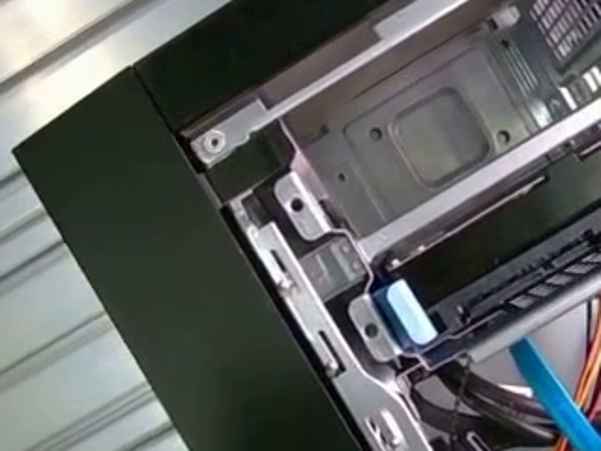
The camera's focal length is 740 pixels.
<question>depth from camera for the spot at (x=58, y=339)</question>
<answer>approximately 14.2 in</answer>
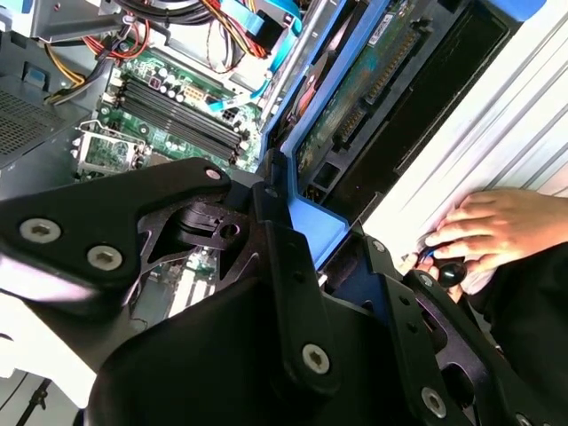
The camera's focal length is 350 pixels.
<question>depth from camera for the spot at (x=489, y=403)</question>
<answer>approximately 3.3 in</answer>
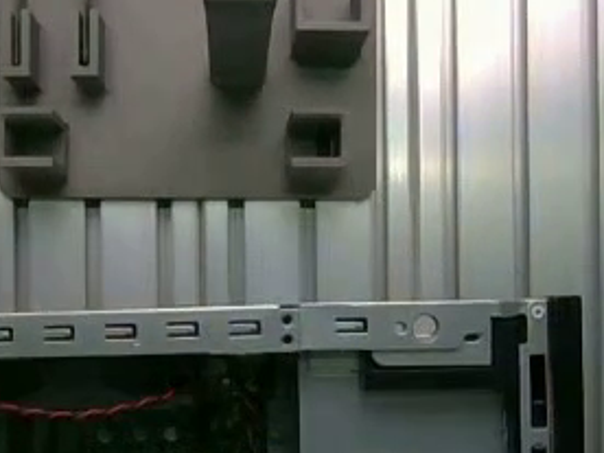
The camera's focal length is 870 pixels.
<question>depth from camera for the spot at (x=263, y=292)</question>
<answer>approximately 18.9 in</answer>
